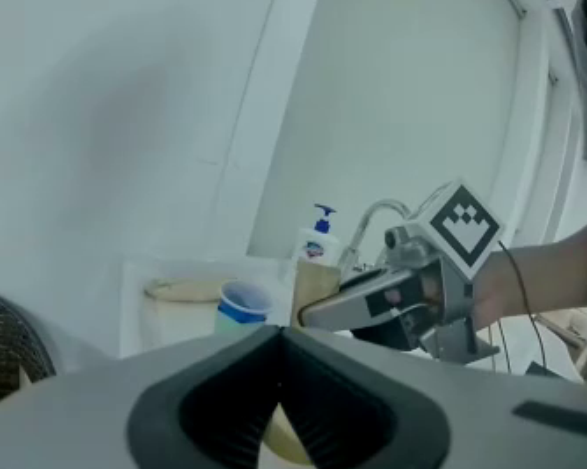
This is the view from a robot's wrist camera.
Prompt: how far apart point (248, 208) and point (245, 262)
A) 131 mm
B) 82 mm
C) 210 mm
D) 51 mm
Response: A)

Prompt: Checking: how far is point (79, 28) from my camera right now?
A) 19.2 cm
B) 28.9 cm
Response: B)

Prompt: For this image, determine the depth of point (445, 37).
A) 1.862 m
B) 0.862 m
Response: B)

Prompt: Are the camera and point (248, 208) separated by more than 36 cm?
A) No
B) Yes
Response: B)

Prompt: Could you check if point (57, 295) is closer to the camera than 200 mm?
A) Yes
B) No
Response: B)

